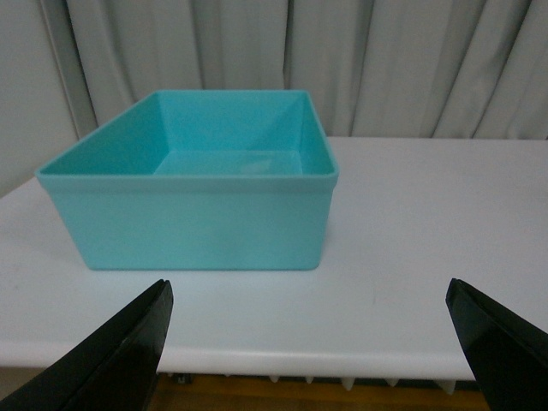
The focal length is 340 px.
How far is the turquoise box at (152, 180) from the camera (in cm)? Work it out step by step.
Physical size ~ 24.0 cm
Endpoints: (39, 180), (336, 180)
Size in the image = 336 - 39 = 297 px
Distance = focal length * physical size / size in the image = 340 * 24.0 / 297 = 27.5 cm
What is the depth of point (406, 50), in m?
0.552
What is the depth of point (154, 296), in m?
0.089
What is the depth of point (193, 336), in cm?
27.3
